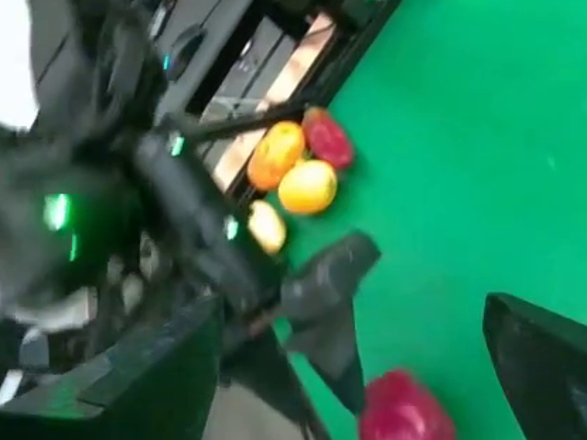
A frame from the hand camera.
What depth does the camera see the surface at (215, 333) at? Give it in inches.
Approx. 3.9 in
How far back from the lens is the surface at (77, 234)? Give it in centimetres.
Approx. 22.2 cm
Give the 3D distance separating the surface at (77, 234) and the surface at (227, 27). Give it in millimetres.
Approx. 822 mm
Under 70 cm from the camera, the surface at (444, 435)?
Yes
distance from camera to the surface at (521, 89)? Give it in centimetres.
Approx. 41.6 cm
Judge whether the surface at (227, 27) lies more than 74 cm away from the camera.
Yes
